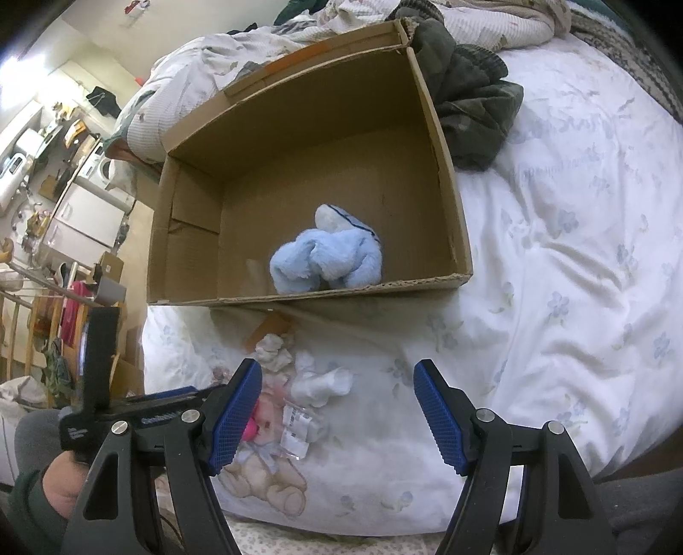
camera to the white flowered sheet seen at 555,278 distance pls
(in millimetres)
164 mm
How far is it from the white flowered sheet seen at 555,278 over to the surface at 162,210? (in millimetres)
391 mm
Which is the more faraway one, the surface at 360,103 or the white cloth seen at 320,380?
the surface at 360,103
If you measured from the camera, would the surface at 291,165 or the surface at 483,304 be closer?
the surface at 483,304
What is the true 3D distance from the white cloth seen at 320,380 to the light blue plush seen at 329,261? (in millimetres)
80 mm
